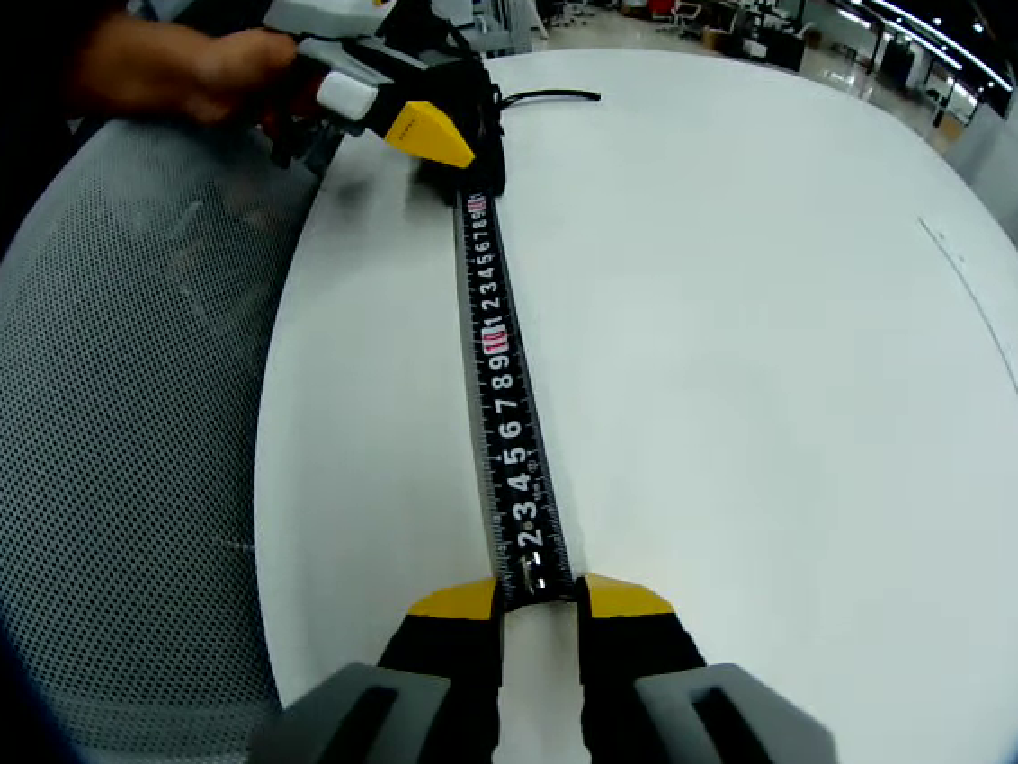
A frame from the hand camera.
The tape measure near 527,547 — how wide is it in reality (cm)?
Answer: roughly 2.4 cm
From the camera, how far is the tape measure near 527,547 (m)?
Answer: Around 0.115 m.
